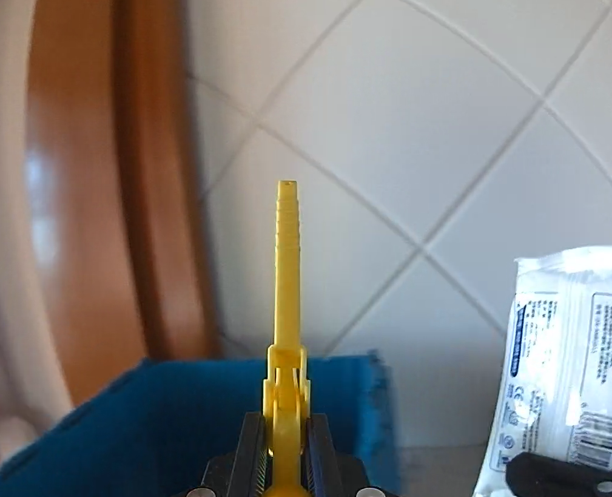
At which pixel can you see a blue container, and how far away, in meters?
(x=148, y=434), 0.513m

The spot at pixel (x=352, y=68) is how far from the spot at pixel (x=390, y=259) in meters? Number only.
0.396

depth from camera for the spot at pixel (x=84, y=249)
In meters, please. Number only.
0.687

